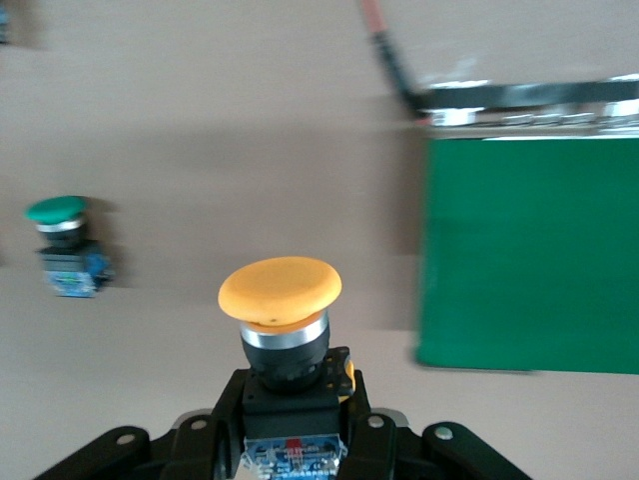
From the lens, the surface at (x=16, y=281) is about 35 cm away.
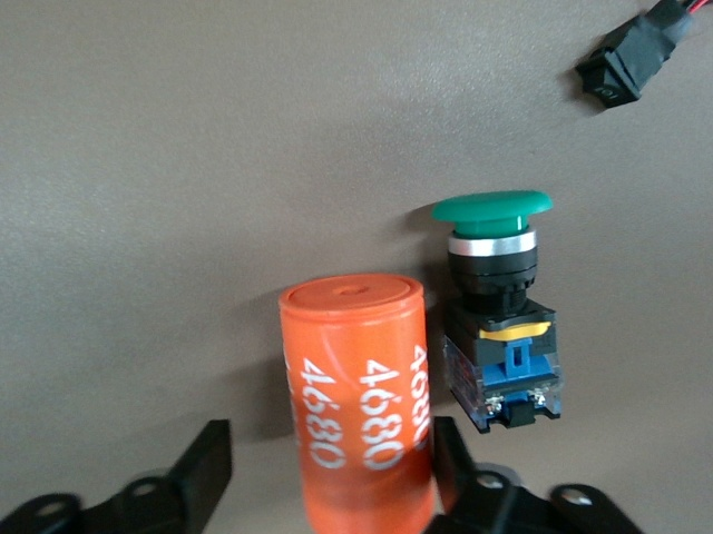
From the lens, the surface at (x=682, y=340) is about 19 cm away.
